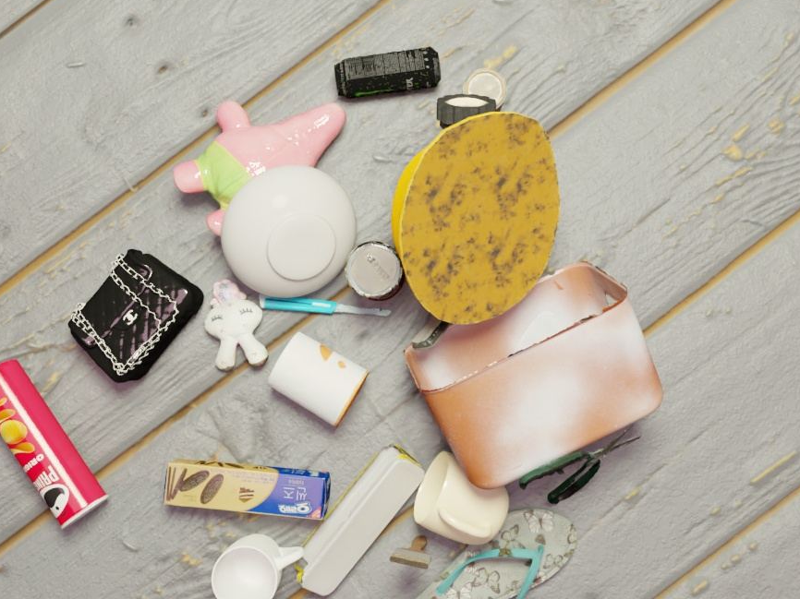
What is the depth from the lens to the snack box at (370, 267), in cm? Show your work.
Edges: (344, 270), (403, 270)
True size across the line of sight ≈ 7.4 cm
Size in the image = 403 − 344 = 59 px
Focal length ≈ 850 px
Distance = focal length × true size / size in the image = 850 × 7.4 / 59 = 106.6 cm
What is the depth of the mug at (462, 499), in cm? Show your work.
Edges: (420, 482), (503, 524)
True size across the line of sight ≈ 11.5 cm
Size in the image = √((503 − 420)² + (524 − 482)²) = 93 px
Distance = focal length × true size / size in the image = 850 × 11.5 / 93 = 105.1 cm
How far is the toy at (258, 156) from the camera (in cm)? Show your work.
Edges: (206, 219), (346, 119)
True size across the line of sight ≈ 22.4 cm
Size in the image = √((346 − 206)² + (219 − 119)²) = 172 px
Distance = focal length × true size / size in the image = 850 × 22.4 / 172 = 110.7 cm
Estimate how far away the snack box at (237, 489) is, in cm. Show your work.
Edges: (164, 482), (329, 497)
True size across the line of sight ≈ 21.4 cm
Size in the image = √((329 − 164)² + (497 − 482)²) = 166 px
Distance = focal length × true size / size in the image = 850 × 21.4 / 166 = 109.6 cm
